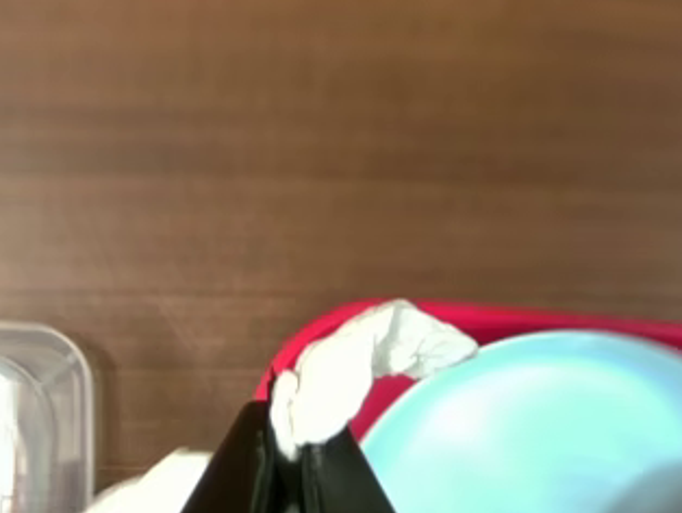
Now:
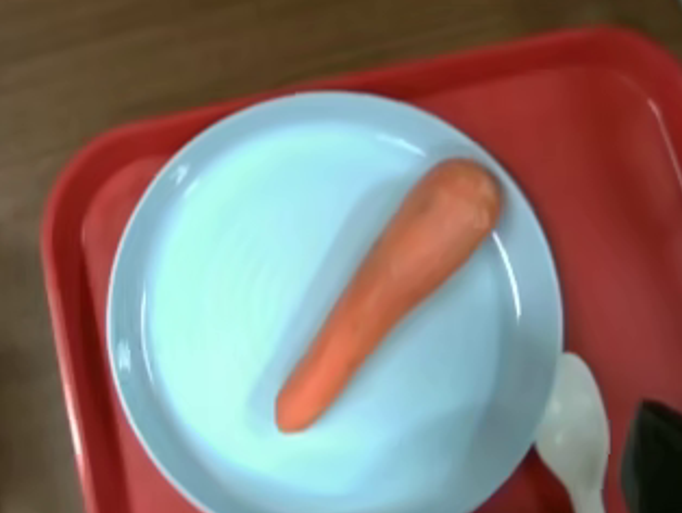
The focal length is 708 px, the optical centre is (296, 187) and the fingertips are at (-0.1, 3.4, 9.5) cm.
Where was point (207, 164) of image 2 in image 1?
[466, 378]
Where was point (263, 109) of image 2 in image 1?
[565, 338]
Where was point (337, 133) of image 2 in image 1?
[631, 387]
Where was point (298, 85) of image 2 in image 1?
[601, 316]
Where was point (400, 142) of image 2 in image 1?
out of view
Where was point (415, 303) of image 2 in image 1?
out of view
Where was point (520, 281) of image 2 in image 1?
out of view
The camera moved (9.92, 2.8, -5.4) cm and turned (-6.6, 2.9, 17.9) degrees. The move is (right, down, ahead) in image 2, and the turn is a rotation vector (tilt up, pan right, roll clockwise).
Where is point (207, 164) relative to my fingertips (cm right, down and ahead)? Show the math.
In image 1: (466, 378)
Lens distortion: small
Without the rotation = (466, 378) rotated by (6.6, -2.9, -17.9) degrees = (462, 239)
Parallax in x = 462 - 207 = 255 px
Pixels from centre = 462 - 296 = 166 px
Depth = (focal length · move right - pixels from centre · move ahead) / parallax = (708 · 9.92 - 166 · (-5.4)) / 255 = (7023.36 - (-896.4)) / 255 = 7919.76 / 255 = 31.1 cm
Right of the camera = (x - centre x) · depth / focal length = (207 - 296) · 31.1 / 708 = -3.9 cm
Down from the camera = (y - centre y) · depth / focal length = (164 - 187) · 31.1 / 708 = -1.0 cm
Offset = (right, down, depth) - fingertips = (-3.9, -1.0, 31.1) - (-0.1, 3.4, 9.5) = (-3.8, -4.4, 21.6) cm
Between the fingers? no
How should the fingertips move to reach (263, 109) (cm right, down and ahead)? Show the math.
In image 1: (565, 338)
Lens distortion: small
Without the rotation = (565, 338) rotated by (6.6, -2.9, -17.9) degrees = (542, 172)
Parallax in x = 542 - 263 = 279 px
Pixels from centre = 542 - 296 = 246 px
Depth = (focal length · move right - pixels from centre · move ahead) / parallax = (708 · 9.92 - 246 · (-5.4)) / 279 = (7023.36 - (-1328.4)) / 279 = 8351.76 / 279 = 29.9 cm
Right of the camera = (x - centre x) · depth / focal length = (263 - 296) · 29.9 / 708 = -1.4 cm
Down from the camera = (y - centre y) · depth / focal length = (109 - 187) · 29.9 / 708 = -3.3 cm
Offset = (right, down, depth) - fingertips = (-1.4, -3.3, 29.9) - (-0.1, 3.4, 9.5) = (-1.3, -6.7, 20.4) cm
Between the fingers? no
